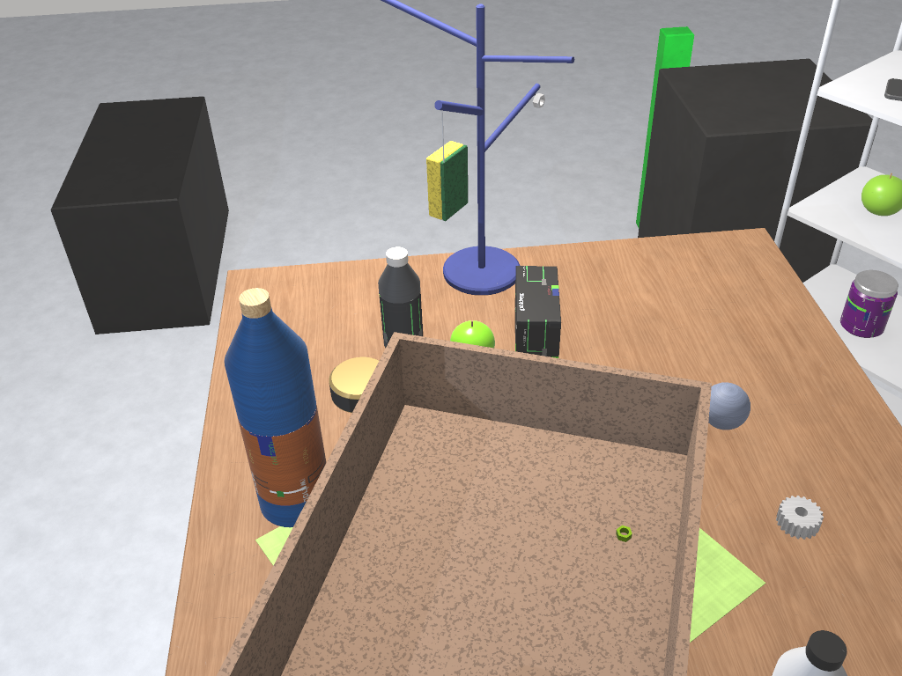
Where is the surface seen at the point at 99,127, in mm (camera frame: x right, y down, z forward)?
(-1108, -666, 2829)

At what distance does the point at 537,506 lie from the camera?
3.547 feet

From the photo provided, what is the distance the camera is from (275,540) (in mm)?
1054

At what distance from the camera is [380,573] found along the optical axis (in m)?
1.01

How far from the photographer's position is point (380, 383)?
1099mm

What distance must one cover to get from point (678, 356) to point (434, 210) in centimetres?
41.0

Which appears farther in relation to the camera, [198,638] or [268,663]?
[198,638]

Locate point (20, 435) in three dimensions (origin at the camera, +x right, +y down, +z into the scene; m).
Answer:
(-1.159, 0.262, 2.415)

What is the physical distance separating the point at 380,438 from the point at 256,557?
0.21 m

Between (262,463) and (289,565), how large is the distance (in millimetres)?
147

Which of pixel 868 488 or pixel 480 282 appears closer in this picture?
pixel 868 488

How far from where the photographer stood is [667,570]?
100.6cm

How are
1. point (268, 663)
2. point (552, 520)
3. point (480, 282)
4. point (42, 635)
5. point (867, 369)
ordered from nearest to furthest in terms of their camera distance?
1. point (268, 663)
2. point (552, 520)
3. point (480, 282)
4. point (867, 369)
5. point (42, 635)

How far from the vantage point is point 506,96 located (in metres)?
3.97

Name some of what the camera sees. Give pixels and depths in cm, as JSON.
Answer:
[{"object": "bottle", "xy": [275, 408], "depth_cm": 94.5}, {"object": "sponge", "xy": [447, 180], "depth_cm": 127.1}]

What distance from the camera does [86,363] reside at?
263.9cm

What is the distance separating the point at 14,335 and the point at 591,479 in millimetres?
2234

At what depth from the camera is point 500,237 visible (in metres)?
3.10
